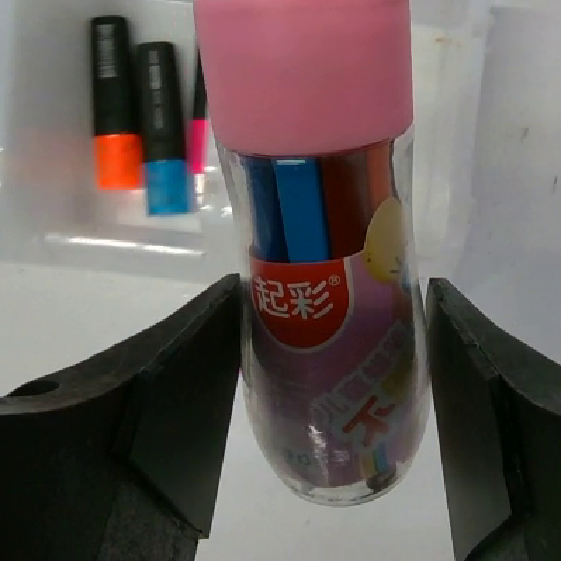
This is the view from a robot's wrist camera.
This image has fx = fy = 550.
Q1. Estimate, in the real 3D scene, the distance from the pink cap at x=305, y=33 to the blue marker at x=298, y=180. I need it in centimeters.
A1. They're about 2.8 cm apart.

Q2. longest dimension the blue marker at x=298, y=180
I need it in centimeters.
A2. around 2.1 cm

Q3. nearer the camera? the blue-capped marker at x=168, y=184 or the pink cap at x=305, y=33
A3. The pink cap, I think.

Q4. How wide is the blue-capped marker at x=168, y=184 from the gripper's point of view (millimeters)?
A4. I'd say 25 mm.

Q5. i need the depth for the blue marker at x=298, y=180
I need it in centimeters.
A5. I'd estimate 10.7 cm.

